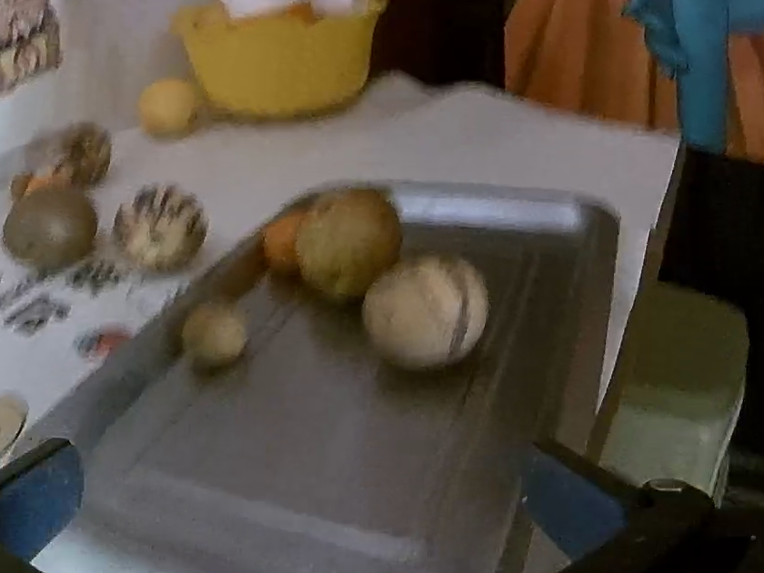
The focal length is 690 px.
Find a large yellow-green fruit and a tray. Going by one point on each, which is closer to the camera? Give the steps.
Large yellow-green fruit: pixel (351, 235), depth ~ 32.6 cm
Tray: pixel (341, 486), depth ~ 24.0 cm
Depths: 24.0 < 32.6
Answer: tray
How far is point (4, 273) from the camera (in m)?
0.415
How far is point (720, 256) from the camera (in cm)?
77.8
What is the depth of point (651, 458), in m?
0.655
